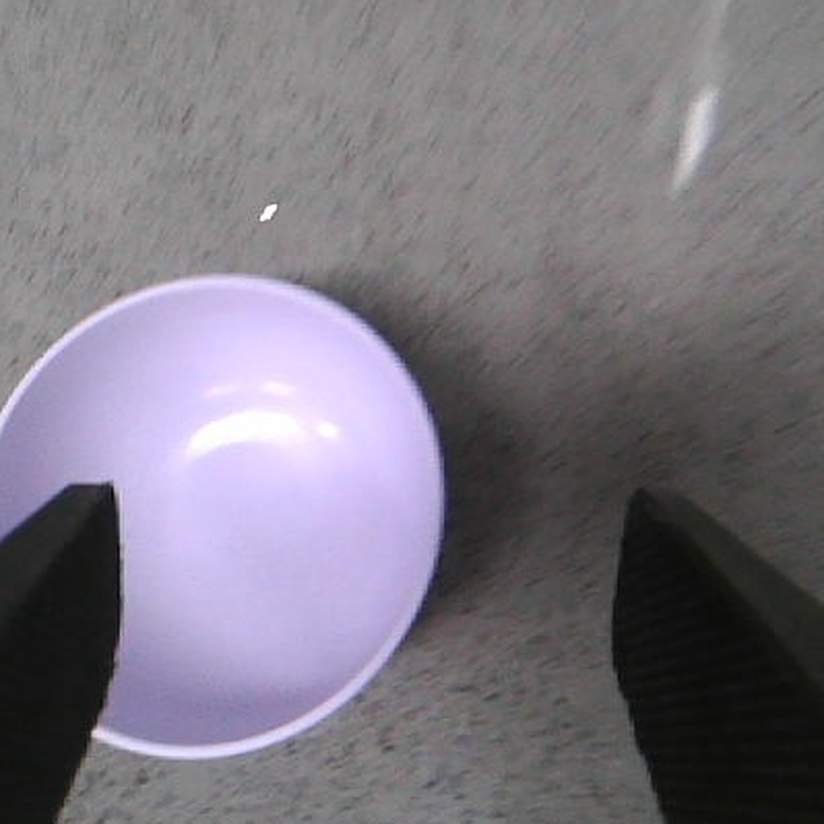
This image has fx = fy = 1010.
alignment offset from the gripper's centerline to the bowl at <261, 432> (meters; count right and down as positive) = -0.035, 0.082
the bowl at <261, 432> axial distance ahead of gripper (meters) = 0.185
